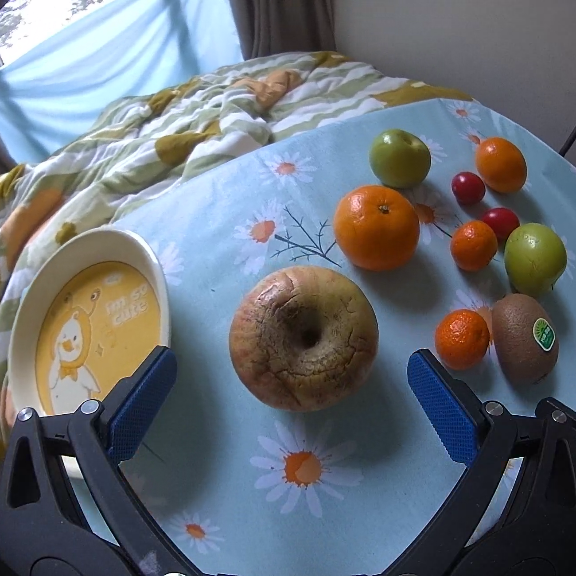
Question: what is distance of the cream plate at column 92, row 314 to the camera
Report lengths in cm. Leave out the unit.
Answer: 18.1

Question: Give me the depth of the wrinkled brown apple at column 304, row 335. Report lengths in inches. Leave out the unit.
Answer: 4.5

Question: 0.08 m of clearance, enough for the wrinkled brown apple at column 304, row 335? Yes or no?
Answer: yes

